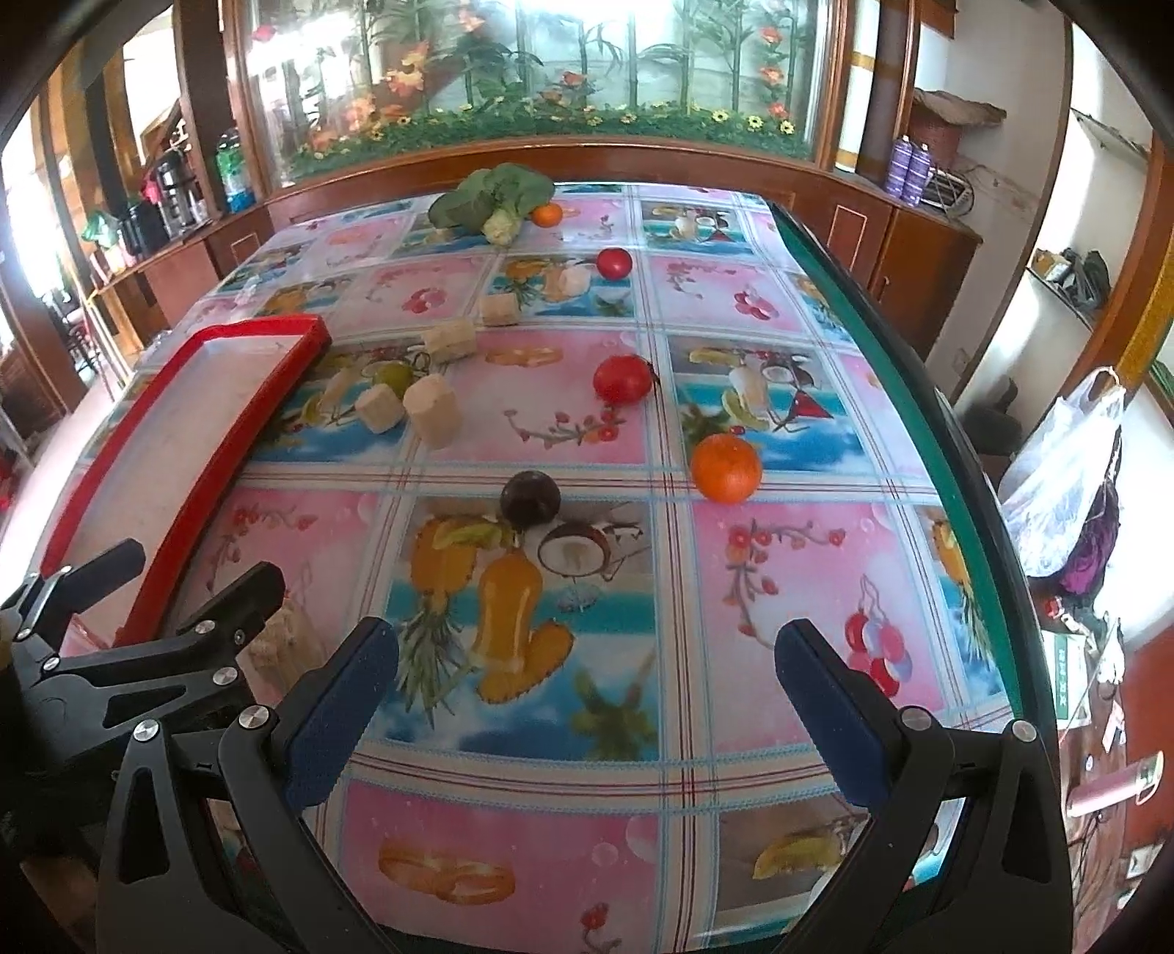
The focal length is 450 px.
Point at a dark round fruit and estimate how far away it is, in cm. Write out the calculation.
Location: (532, 498)
Edges: (500, 508), (558, 489)
Apparent size = √((558 − 500)² + (508 − 489)²) = 61 px
True size ≈ 2.9 cm
Depth = focal length × true size ÷ apparent size = 450 × 2.9 ÷ 61 = 21.4 cm
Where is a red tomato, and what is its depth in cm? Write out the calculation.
Location: (621, 379)
Edges: (593, 383), (653, 375)
Apparent size = √((653 − 593)² + (383 − 375)²) = 61 px
True size ≈ 3.6 cm
Depth = focal length × true size ÷ apparent size = 450 × 3.6 ÷ 61 = 26.6 cm
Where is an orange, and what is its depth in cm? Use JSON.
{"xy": [727, 468], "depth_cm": 20.4}
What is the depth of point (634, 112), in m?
0.930
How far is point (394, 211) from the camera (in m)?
0.498
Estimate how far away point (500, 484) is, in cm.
23.1
